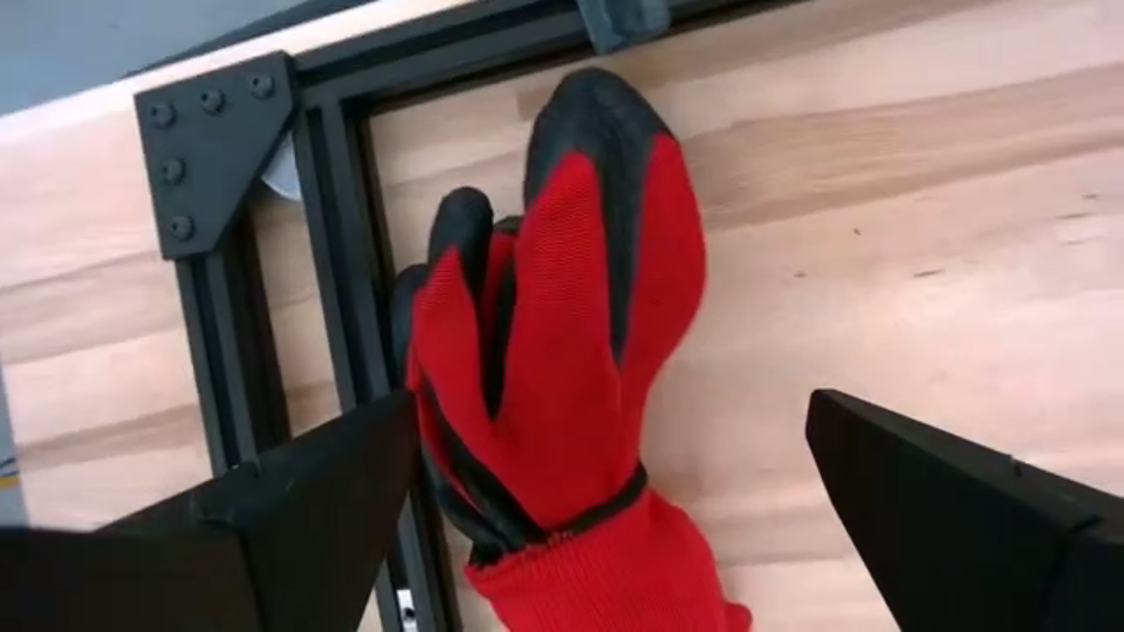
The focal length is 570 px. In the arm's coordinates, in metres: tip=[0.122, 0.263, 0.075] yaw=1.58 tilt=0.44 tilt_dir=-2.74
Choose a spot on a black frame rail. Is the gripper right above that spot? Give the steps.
Black frame rail: pixel (216, 116)
Where the gripper would land: (632, 404)
Offset right in the picture ≈ -0.143 m
Offset up in the picture ≈ 0.095 m
Picture right, in the arm's axes = (cos(yaw), sin(yaw)) = (cos(1.58), sin(1.58)) = (-0.009, 1.000)
Picture up, in the arm's axes = (-sin(yaw), cos(yaw)) = (-1.000, -0.009)
Move = offset right * picture right + offset up * picture up = -0.143 * (-0.009, 1.000) + 0.095 * (-1.000, -0.009) = (-0.094, -0.144) m
Target = tip + move = (0.122, 0.263) + (-0.094, -0.144) = (0.028, 0.119) m
Distance to move = sqrt((-0.094)^2 + (-0.144)^2) = 0.172 m
Lined up (within 0.02 m)? 0.172 >= 0.02, so no
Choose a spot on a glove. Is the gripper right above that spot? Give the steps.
Glove: pixel (548, 306)
Where the gripper would land: (632, 404)
Offset right in the picture ≈ -0.017 m
Offset up in the picture ≈ 0.023 m
Picture right, in the arm's axes = (cos(yaw), sin(yaw)) = (cos(1.58), sin(1.58)) = (-0.009, 1.000)
Picture up, in the arm's axes = (-sin(yaw), cos(yaw)) = (-1.000, -0.009)
Move = offset right * picture right + offset up * picture up = -0.017 * (-0.009, 1.000) + 0.023 * (-1.000, -0.009) = (-0.023, -0.017) m
Target = tip + move = (0.122, 0.263) + (-0.023, -0.017) = (0.099, 0.246) m
Distance to move = sqrt((-0.023)^2 + (-0.017)^2) = 0.029 m
Lined up (within 0.02 m)? 0.029 >= 0.02, so no
